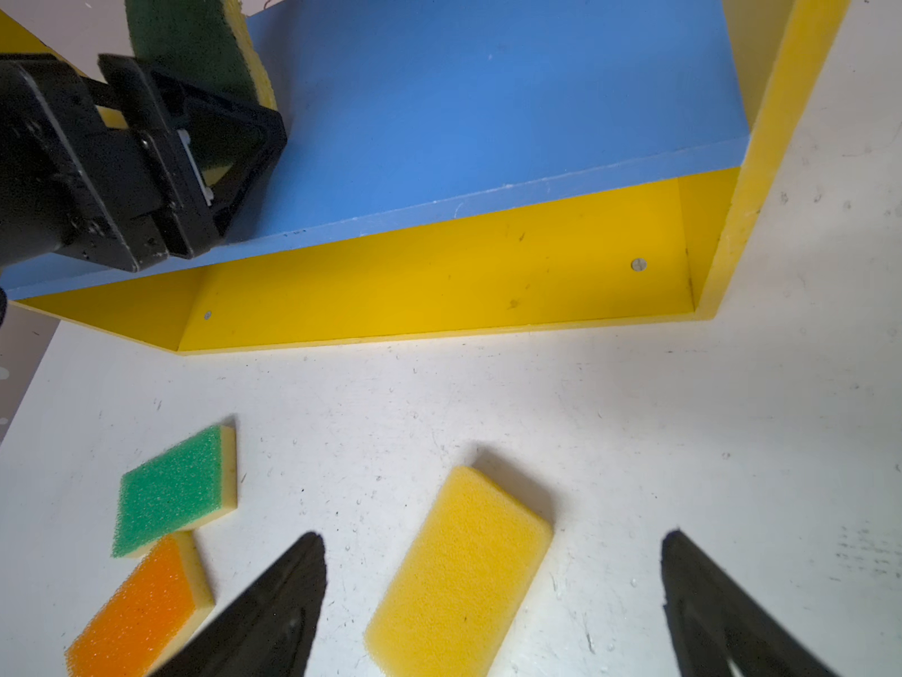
Which way would a fan aimed from the yellow sponge @ column 440, row 624 at the green-topped sponge @ column 177, row 492 push the air, right or left as seen by the camera? left
Which direction, right or left, would you tug the green-topped sponge @ column 177, row 492 to get it nearer the middle of the image? right
A curtain is raised over the photo from its bottom edge. Which of the green-topped sponge @ column 177, row 492 or the yellow sponge @ column 440, row 624 gets covered first? the yellow sponge
